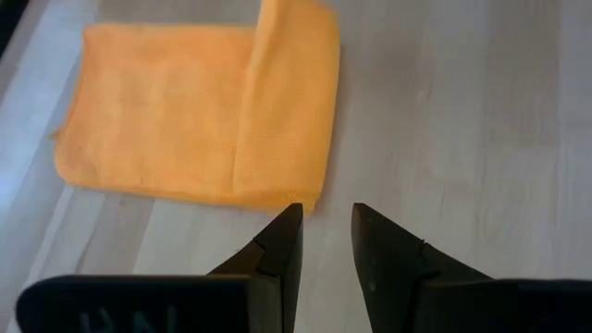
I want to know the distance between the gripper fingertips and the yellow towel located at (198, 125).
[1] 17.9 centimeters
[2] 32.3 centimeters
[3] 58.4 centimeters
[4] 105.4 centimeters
[1] 17.9 centimeters

